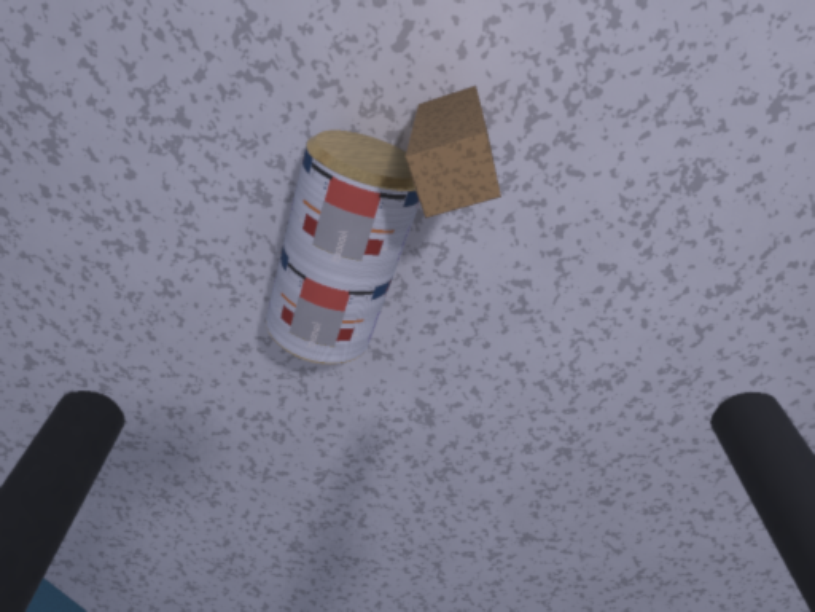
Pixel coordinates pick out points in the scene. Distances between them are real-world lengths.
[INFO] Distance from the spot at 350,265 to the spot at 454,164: 0.09 metres
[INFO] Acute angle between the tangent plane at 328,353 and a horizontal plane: 19°
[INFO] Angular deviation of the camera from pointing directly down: 31°
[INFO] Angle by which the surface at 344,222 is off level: 2°
